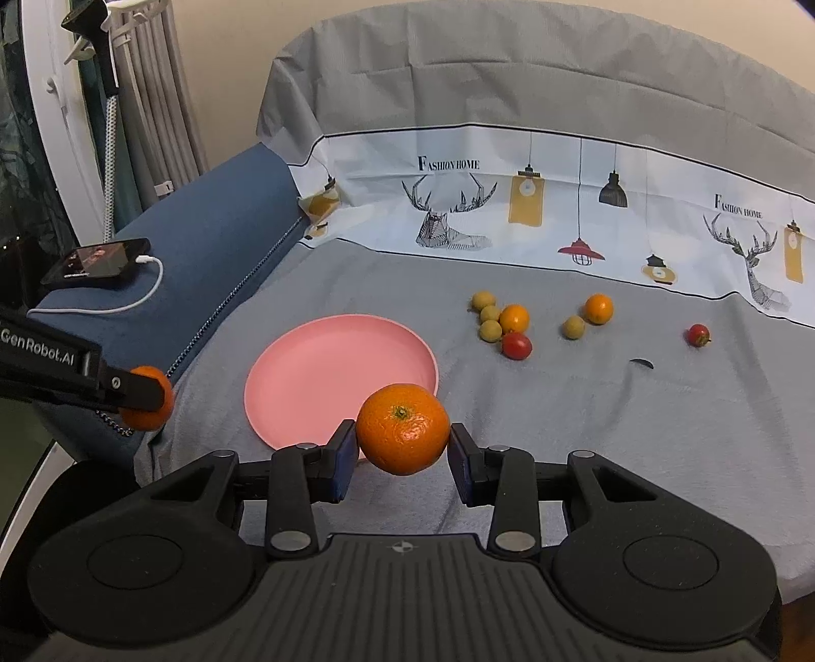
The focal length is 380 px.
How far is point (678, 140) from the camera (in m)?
0.507
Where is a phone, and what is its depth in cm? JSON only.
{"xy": [100, 265], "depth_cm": 31.7}
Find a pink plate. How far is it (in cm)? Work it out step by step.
Pixel: (312, 380)
Edge pixels: (246, 414), (419, 336)
Size in the image = sqrt((419 - 246)^2 + (414 - 336)^2) = 190 px
Real size: about 19.9 cm
Distance from the camera = focal length * real size / size in the image = 380 * 19.9 / 190 = 39.8 cm
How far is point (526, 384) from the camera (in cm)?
38.6
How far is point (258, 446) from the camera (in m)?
0.341
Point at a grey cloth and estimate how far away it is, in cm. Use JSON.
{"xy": [720, 423], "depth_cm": 30.7}
